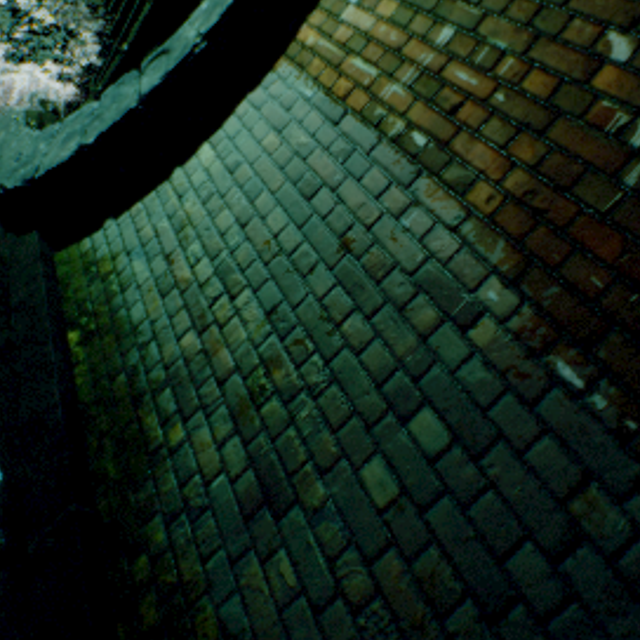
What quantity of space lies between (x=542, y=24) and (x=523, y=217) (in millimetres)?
727

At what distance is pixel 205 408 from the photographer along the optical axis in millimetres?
2620

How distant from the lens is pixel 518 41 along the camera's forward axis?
238 cm

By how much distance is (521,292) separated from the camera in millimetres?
1946

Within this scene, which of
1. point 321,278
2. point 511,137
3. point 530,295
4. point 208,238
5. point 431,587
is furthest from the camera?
point 208,238

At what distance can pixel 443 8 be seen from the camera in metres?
2.77

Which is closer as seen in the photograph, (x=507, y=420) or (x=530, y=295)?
(x=507, y=420)

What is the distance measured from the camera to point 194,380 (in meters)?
2.75

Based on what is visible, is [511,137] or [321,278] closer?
[511,137]

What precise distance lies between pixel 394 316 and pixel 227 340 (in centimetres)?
76

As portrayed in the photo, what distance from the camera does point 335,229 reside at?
262 centimetres

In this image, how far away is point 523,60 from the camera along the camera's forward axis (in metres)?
2.33

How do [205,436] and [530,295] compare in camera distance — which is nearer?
[530,295]

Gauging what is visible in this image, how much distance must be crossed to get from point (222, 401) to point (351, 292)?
1.94 feet

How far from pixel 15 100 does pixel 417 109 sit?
3869mm

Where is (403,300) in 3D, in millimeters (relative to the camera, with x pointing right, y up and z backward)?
(250, 63, -2227)

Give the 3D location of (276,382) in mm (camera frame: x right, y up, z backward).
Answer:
(-137, -196, -2438)

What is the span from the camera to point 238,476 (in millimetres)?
2340

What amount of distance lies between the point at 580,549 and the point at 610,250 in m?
0.71

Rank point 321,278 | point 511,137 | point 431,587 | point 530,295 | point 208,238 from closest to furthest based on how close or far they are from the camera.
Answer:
point 431,587 < point 530,295 < point 511,137 < point 321,278 < point 208,238

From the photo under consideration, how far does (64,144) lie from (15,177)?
1.61ft

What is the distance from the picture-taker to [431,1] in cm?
285

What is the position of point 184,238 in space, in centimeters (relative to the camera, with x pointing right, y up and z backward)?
(-59, 36, -332)
